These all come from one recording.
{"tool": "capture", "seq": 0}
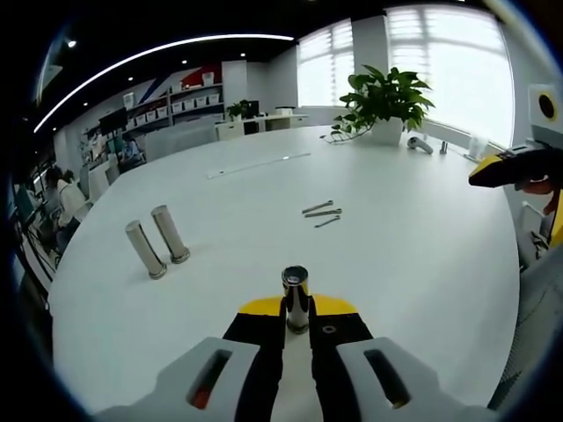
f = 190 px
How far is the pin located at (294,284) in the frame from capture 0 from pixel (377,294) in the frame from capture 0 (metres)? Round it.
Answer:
About 0.10 metres
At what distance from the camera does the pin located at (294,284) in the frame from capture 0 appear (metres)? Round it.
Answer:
About 0.09 metres
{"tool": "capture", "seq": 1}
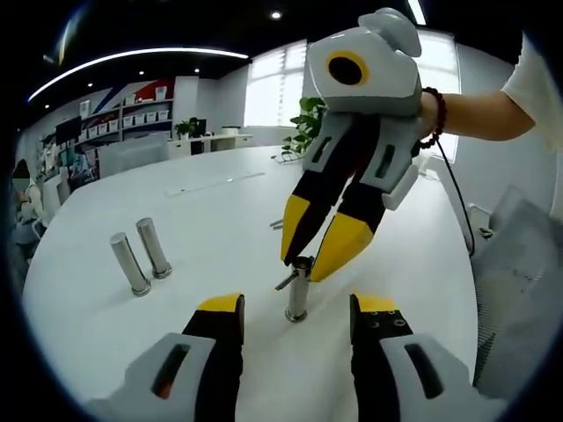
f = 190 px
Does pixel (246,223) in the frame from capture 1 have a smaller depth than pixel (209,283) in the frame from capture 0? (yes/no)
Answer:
No
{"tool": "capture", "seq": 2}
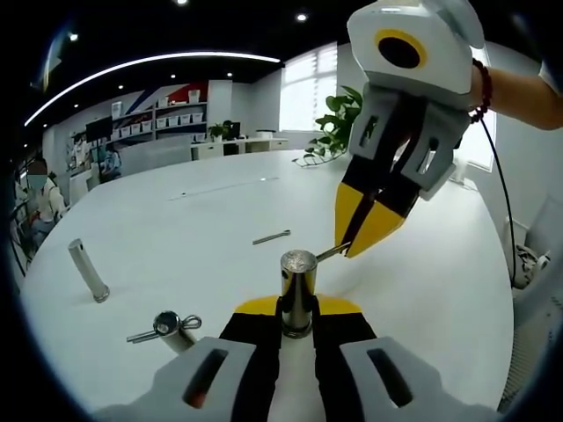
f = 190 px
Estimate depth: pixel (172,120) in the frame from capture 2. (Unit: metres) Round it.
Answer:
About 3.62 metres
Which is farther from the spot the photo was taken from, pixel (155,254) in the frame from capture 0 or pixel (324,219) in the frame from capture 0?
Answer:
Pixel (324,219) in the frame from capture 0
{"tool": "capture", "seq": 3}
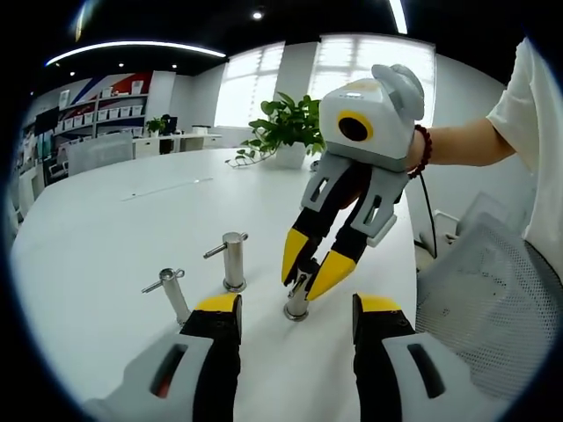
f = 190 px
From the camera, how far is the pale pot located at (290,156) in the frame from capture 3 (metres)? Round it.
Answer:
About 0.79 metres
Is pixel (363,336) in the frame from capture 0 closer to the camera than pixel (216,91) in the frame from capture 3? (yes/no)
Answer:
Yes
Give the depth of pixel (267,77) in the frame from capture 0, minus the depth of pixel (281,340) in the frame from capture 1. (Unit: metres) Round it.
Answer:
4.24 metres
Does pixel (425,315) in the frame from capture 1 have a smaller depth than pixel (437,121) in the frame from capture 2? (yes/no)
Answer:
No
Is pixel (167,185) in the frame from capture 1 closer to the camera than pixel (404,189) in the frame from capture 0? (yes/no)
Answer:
No
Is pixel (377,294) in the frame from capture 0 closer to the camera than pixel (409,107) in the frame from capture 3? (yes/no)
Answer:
No
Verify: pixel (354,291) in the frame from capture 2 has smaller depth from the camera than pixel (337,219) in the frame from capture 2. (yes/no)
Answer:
No
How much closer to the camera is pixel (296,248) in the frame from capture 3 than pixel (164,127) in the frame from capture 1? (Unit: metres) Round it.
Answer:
3.44 metres
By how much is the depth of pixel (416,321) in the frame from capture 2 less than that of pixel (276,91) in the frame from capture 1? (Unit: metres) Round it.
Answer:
2.94 metres
